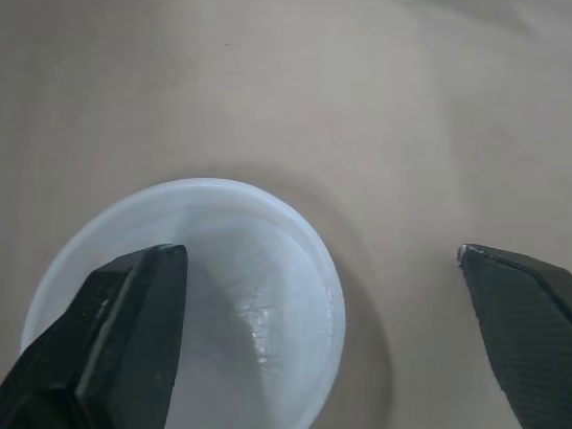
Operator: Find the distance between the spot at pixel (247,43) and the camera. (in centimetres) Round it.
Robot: approx. 13cm
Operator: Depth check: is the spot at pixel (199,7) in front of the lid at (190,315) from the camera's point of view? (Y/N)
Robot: N
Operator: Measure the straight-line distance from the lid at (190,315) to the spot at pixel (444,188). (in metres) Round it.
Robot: approx. 0.08m
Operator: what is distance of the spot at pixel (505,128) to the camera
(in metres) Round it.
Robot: approx. 0.12m
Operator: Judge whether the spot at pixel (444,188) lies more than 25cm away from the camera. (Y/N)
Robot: N
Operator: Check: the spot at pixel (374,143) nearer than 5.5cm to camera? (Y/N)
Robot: N
